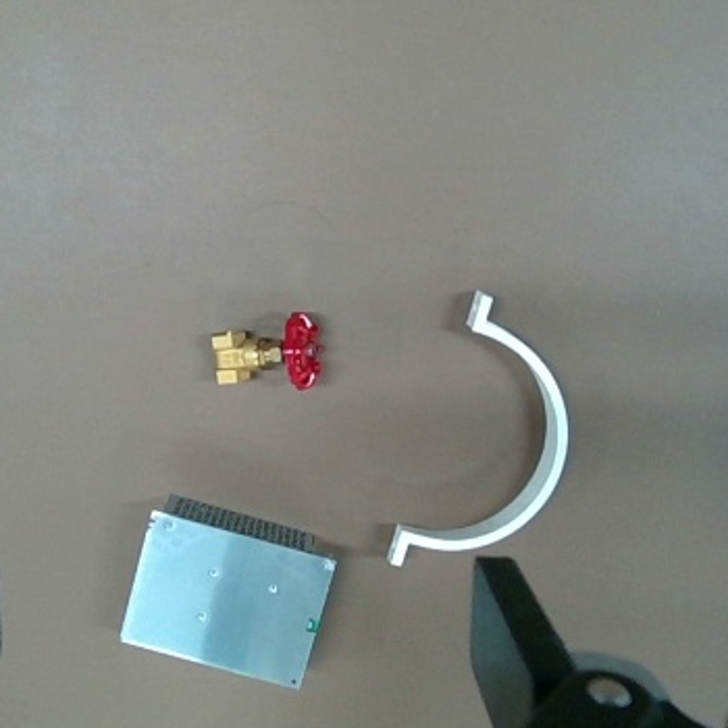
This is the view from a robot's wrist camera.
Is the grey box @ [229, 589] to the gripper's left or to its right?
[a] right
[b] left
b
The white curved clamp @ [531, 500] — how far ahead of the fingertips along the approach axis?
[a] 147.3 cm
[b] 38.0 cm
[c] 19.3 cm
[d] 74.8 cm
b
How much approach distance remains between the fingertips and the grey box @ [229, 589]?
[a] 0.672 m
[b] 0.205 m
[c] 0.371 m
c
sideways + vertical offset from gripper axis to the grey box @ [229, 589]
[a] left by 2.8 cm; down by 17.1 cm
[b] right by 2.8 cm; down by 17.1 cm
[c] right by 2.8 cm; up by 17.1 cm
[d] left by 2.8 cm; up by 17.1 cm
a
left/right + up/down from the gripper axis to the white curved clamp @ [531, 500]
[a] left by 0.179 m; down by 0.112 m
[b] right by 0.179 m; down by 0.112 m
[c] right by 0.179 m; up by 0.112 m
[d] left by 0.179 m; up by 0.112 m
b
